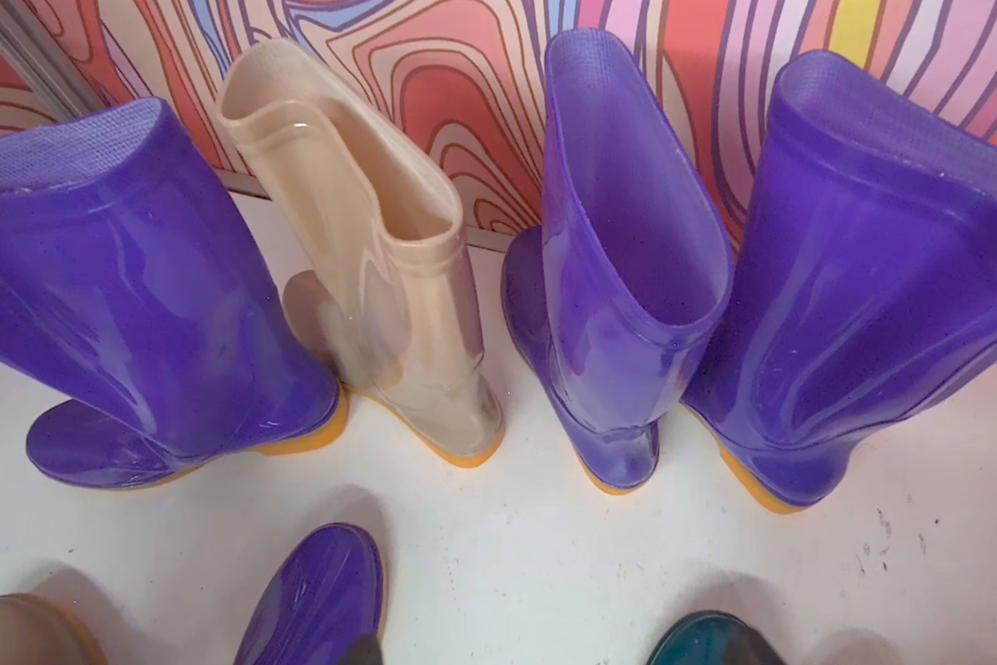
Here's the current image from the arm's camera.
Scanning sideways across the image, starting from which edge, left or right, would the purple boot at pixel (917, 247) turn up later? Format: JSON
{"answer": "left"}
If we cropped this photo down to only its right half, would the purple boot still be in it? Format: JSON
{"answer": "yes"}
